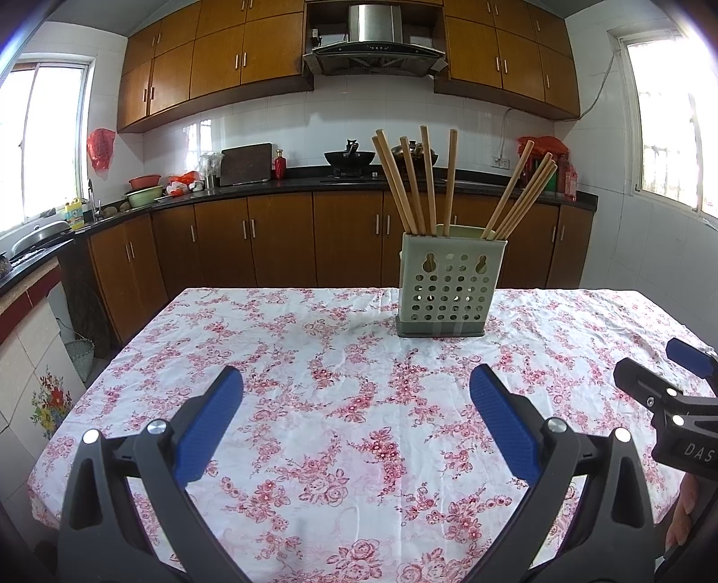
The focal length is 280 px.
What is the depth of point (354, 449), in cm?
21.0
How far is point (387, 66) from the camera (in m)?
1.36
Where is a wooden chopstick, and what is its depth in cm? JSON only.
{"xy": [487, 229], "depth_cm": 29.5}
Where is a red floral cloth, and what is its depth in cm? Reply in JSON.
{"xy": [357, 462], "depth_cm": 19.8}
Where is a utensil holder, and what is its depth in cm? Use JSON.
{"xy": [449, 276], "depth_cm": 32.4}
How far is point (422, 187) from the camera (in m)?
1.37
